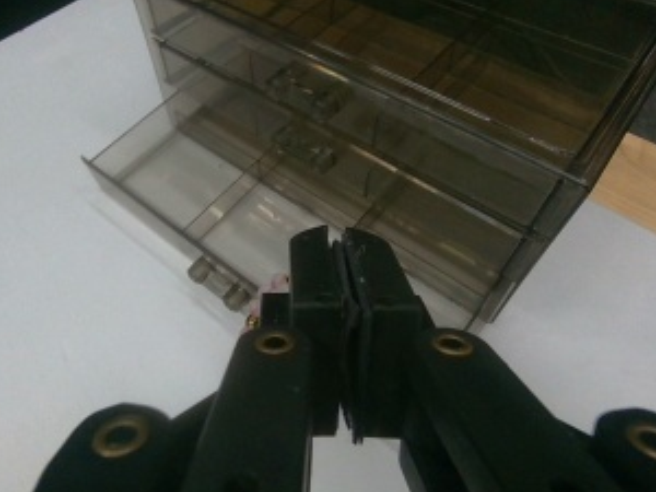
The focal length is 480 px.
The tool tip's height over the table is 5.0 inches.
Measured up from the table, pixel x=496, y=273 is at 1.5 inches.
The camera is 8.8 inches above the table.
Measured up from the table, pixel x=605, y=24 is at 3.5 inches.
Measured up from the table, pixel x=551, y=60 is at 2.6 inches.
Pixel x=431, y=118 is 4.0 inches above the table.
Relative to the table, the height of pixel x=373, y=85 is 4.0 inches.
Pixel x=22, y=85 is 0.0 inches above the table.
